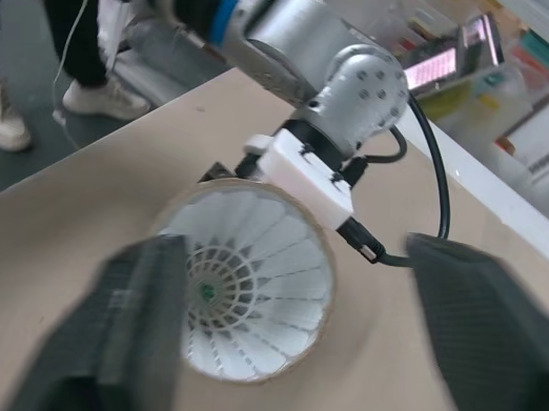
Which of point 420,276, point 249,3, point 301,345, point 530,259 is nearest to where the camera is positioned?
point 420,276

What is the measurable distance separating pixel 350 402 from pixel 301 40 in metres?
0.24

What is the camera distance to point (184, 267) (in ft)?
0.31

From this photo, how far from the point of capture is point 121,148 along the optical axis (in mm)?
311

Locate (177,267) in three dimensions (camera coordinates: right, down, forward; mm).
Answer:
(-21, 13, 86)

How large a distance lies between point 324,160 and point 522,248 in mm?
467

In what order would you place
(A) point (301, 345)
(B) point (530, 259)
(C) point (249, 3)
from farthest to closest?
1. (B) point (530, 259)
2. (C) point (249, 3)
3. (A) point (301, 345)

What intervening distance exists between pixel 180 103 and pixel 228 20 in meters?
0.15

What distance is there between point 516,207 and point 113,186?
58.8 centimetres

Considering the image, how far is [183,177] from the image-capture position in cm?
32.9

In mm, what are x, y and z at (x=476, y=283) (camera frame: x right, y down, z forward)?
(37, 14, 75)

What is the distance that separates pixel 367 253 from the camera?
231 millimetres

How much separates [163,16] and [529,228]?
58.4 centimetres

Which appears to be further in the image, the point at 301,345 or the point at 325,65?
the point at 325,65

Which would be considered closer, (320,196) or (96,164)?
(320,196)

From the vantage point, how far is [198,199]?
14.6 centimetres

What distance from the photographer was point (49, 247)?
24.3 centimetres

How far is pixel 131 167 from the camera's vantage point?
0.31m

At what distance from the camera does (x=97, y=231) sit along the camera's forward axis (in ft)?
0.86

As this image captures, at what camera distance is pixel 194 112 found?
0.38m

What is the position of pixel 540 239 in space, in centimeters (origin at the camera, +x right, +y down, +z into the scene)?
(38.6, 4.9, 60.5)

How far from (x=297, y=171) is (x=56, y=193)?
0.566 feet

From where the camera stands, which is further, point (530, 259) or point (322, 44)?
point (530, 259)
